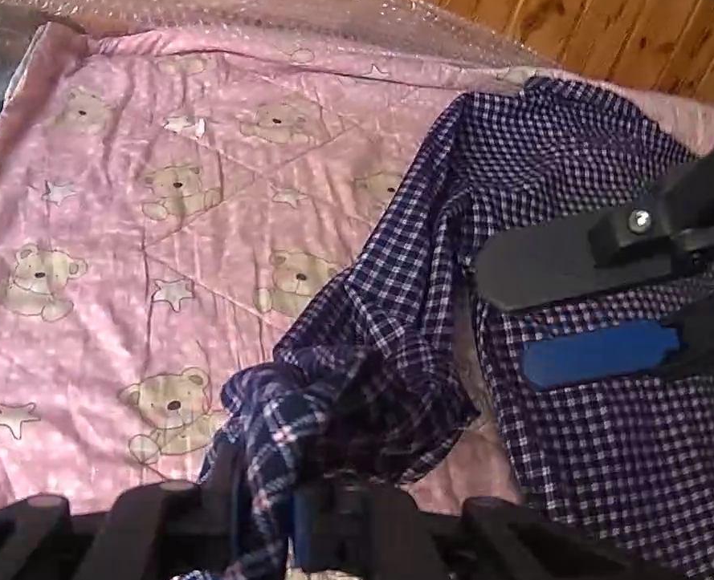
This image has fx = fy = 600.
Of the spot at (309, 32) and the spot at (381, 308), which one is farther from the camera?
The spot at (309, 32).

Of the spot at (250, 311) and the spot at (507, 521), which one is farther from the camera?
The spot at (250, 311).

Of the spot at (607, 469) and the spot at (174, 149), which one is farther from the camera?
The spot at (174, 149).

